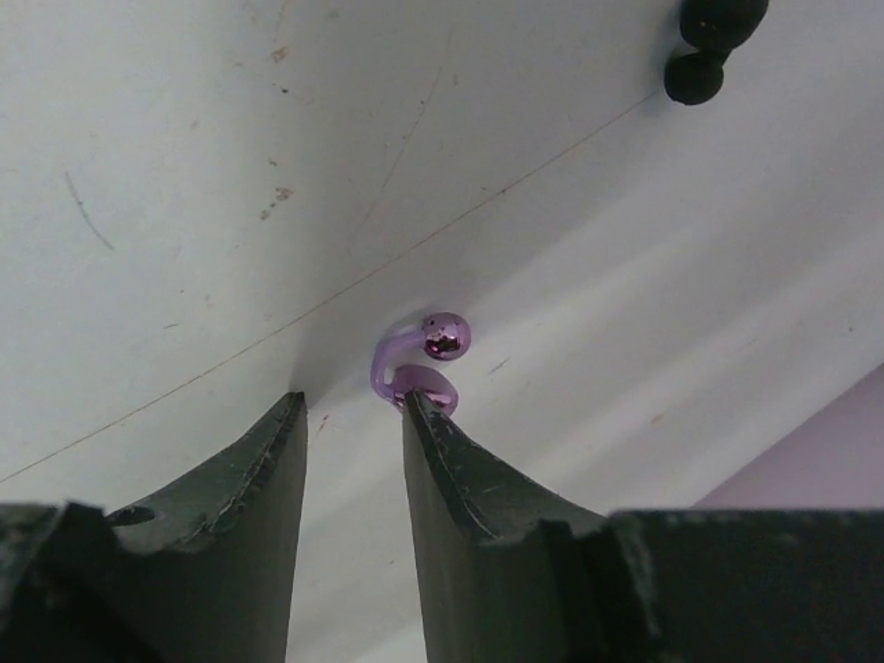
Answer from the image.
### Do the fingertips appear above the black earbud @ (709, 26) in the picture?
No

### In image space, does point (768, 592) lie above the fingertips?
No

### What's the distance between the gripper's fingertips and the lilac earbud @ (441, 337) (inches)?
Approximately 1.2 inches

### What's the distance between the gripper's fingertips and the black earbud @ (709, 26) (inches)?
Approximately 4.6 inches

